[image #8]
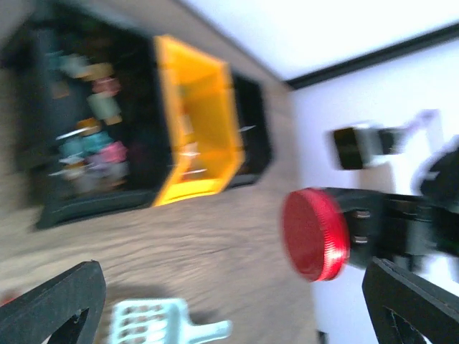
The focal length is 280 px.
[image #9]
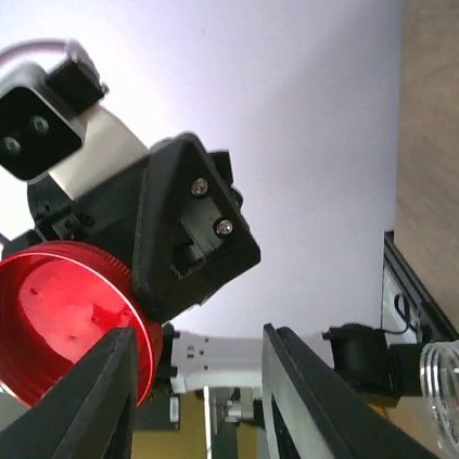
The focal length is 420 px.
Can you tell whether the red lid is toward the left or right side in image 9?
left

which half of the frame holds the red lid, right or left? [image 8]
right

